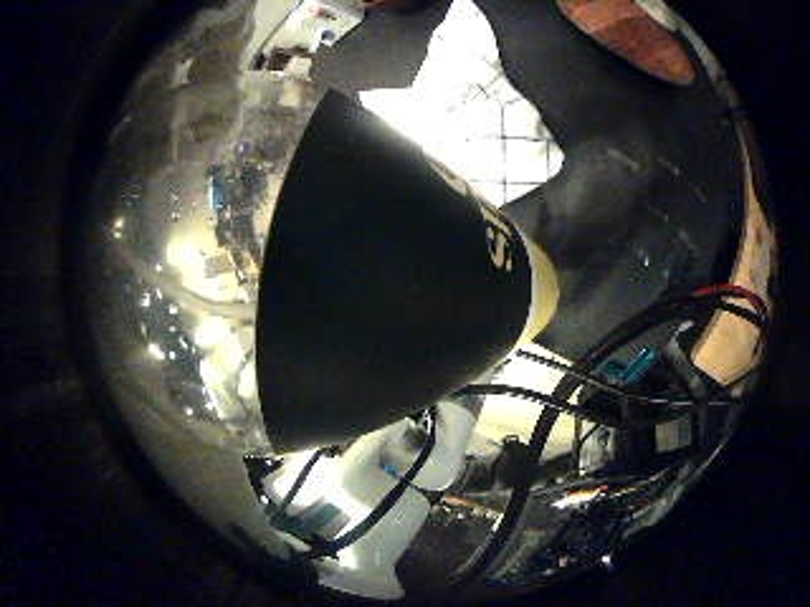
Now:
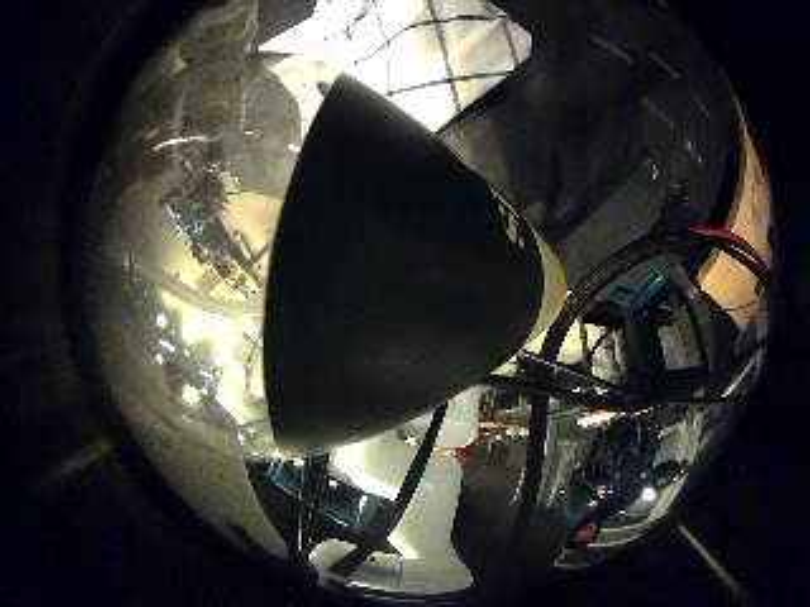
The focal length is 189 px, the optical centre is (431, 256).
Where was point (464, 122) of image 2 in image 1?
[506, 210]
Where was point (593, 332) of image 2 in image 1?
[587, 425]
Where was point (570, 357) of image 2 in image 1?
[559, 447]
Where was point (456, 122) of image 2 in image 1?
[500, 211]
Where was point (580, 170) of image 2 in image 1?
[588, 260]
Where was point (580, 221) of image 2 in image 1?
[584, 301]
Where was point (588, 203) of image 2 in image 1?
[591, 287]
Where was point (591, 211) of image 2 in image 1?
[593, 293]
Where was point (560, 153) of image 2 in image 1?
[573, 245]
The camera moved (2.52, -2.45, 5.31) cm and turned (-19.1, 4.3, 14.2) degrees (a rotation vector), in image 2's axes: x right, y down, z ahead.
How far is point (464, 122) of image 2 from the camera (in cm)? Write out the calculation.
Match in image 1: (506, 210)
Lens distortion: too large to triangulate
Estimated depth ≈ 17.9 cm
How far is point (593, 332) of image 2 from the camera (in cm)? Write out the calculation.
Match in image 1: (587, 425)
Lens distortion: too large to triangulate
Estimated depth ≈ 123.8 cm
